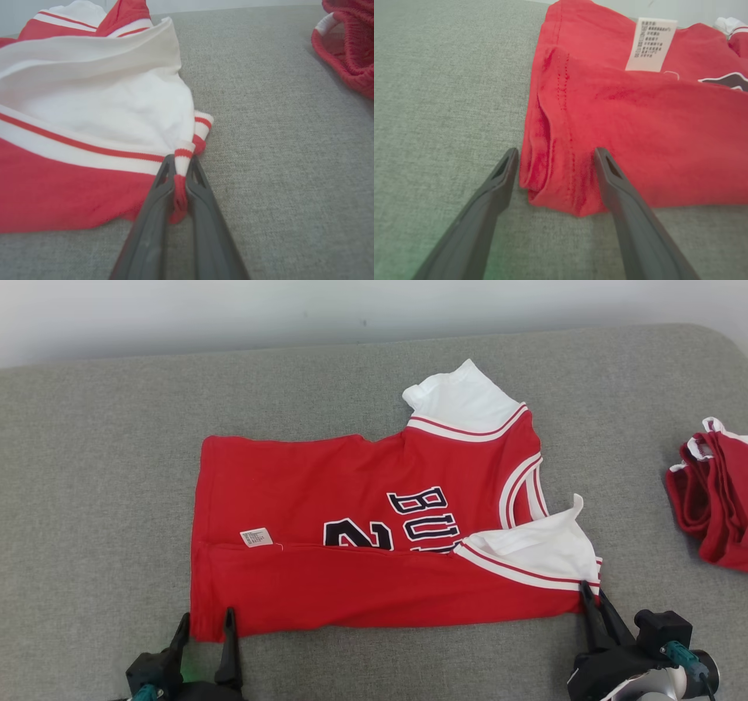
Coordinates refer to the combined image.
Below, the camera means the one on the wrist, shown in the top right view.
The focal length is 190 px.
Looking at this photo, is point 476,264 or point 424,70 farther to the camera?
point 424,70

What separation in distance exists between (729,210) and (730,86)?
0.110 metres

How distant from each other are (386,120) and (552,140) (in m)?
0.097

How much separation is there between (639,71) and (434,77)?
0.147 meters

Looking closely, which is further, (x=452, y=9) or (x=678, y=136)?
(x=452, y=9)

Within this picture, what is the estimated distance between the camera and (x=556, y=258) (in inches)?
3.10

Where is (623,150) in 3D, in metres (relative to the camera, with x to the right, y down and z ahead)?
(0.036, 0.007, 0.110)

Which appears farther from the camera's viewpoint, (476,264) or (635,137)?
(635,137)

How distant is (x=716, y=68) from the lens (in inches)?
7.11

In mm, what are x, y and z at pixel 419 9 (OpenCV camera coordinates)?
(-156, -144, 197)

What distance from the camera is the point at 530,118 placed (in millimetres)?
112

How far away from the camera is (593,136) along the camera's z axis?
11.3cm

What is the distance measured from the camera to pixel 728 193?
10.3 cm

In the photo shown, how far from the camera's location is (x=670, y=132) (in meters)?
0.121

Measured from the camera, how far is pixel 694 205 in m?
0.104

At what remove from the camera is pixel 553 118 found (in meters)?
0.108

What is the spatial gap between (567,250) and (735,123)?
143mm
